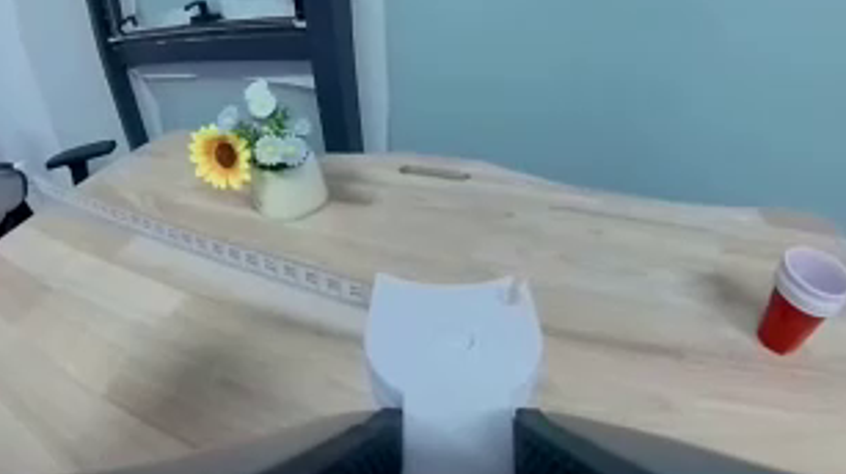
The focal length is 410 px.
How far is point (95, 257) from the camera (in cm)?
48.0
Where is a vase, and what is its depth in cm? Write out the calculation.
Pixel: (285, 194)
Endpoints: (256, 199), (323, 182)
Apparent size = √((323 - 256)² + (199 - 182)²) = 69 px
Real size ≈ 9.6 cm
Depth = focal length · real size / apparent size = 410 · 9.6 / 69 = 57.0 cm
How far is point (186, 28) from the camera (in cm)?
100.8
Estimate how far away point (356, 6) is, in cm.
91.8
